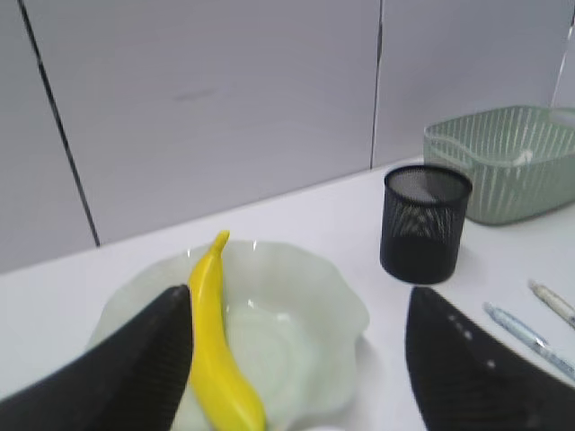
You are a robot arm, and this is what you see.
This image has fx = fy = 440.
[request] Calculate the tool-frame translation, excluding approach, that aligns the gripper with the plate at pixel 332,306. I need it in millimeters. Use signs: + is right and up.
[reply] (+34, -142)
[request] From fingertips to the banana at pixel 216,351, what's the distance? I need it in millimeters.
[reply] 237
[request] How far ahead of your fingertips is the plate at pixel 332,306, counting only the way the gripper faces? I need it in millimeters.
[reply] 215
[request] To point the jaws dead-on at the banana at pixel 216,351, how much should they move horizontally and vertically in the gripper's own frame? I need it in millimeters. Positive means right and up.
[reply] (-57, -153)
